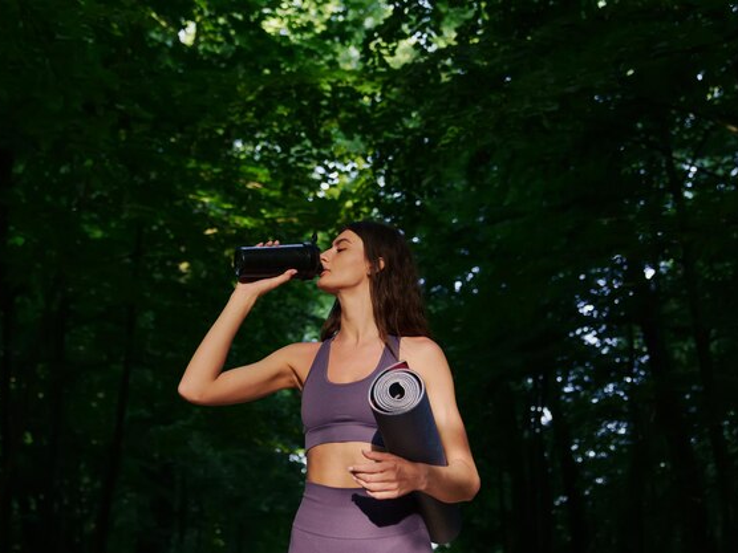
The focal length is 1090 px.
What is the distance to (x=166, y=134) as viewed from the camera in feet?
39.8

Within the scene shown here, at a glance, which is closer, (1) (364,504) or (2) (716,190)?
(1) (364,504)

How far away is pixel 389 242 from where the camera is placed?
11.9 feet

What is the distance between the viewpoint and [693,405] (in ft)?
39.5

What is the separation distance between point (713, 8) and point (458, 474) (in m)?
5.29

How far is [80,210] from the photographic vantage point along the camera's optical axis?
11.5 meters

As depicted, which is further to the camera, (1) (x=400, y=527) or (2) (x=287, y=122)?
(2) (x=287, y=122)

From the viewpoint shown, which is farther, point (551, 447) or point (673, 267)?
point (551, 447)

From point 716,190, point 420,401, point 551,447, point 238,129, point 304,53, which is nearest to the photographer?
point 420,401

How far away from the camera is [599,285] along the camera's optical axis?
12.9 m

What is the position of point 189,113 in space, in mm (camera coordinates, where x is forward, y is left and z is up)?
(12175, 2006, 1821)

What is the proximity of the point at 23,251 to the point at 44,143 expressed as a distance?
2145mm

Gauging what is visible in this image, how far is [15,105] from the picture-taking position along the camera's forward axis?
946 centimetres

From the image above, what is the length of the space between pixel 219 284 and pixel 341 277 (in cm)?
1040

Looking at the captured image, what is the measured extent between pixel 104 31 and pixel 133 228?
433 cm

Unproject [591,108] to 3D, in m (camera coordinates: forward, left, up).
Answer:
(9.94, -2.01, 1.53)

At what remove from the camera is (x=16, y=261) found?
11.0 meters

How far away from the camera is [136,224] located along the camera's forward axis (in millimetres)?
13374

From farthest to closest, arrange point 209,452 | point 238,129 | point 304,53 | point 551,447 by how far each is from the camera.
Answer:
1. point 209,452
2. point 551,447
3. point 304,53
4. point 238,129

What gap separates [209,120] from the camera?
39.0 ft

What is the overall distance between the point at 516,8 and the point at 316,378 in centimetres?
877

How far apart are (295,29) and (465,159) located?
10.0 ft

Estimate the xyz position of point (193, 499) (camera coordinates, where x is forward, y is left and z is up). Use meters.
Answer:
(28.22, 4.55, -5.76)
